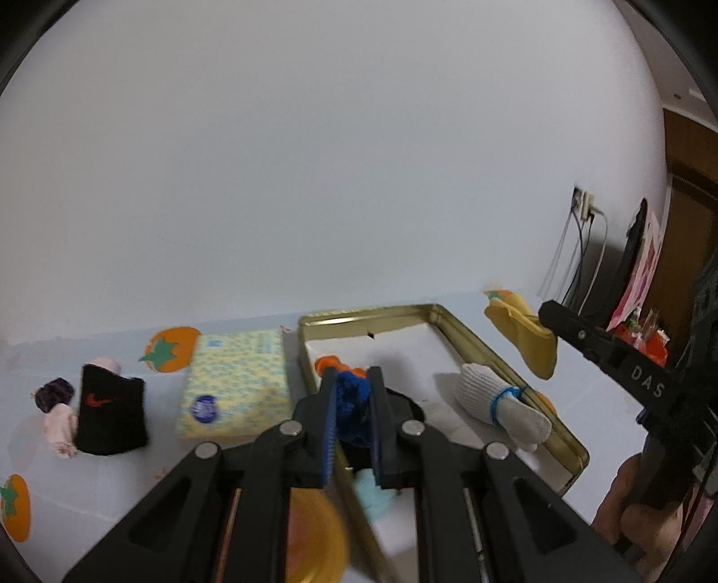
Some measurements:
Camera-to-pixel <294, 526> range? (Unit: centimetres) Digits only.
11.4

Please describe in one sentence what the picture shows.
A dark gripper is positioned over a table holding a gold-rimmed tray with various cloth items in it, a patterned box and a black fabric item with a red logo, while a second gripper holds a yellow item on the right.

Depth to pixel <212, 427>, please. (Unit: centimetres) Digits only.
16.3

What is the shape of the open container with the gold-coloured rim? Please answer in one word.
Rectangular

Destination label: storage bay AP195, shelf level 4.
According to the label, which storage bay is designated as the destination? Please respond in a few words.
Storage bay AP195

I need to know: is the gold tin seen at <468, 336> over 70 cm from the camera?
no

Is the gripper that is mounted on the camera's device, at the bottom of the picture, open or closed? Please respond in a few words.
Partly open

Tell me the depth offset from pixel <448, 324> to pixel <488, 287>. (Unit: centimetres) Digits only.
20.3

